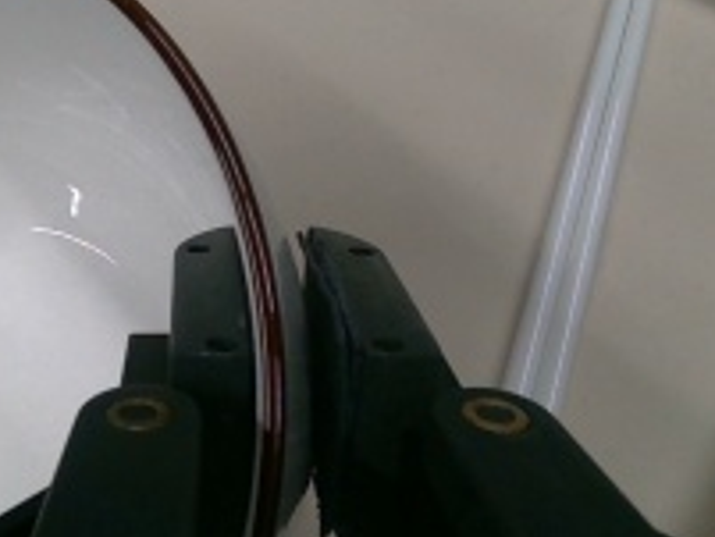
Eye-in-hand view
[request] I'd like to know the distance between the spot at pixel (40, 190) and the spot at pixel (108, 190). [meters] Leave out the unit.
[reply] 0.018
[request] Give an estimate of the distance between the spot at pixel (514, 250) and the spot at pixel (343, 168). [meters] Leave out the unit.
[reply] 0.041
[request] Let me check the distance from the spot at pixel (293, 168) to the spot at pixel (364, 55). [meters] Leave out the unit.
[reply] 0.032
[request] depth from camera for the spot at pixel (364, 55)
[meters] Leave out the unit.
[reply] 0.185
